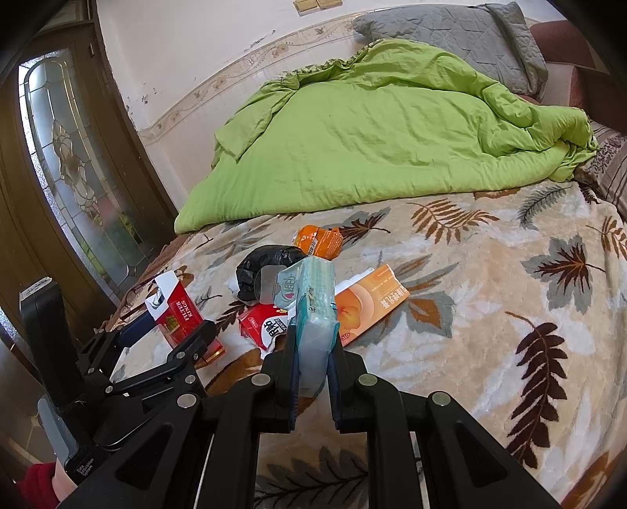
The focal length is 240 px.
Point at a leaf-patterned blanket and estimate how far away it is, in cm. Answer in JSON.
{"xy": [510, 320], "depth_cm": 17.2}
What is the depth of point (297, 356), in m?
0.095
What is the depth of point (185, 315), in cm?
18.3
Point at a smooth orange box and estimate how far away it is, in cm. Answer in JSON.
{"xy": [366, 301], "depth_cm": 23.9}
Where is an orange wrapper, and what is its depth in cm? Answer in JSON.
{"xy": [314, 241], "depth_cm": 33.9}
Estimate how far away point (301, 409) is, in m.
0.191
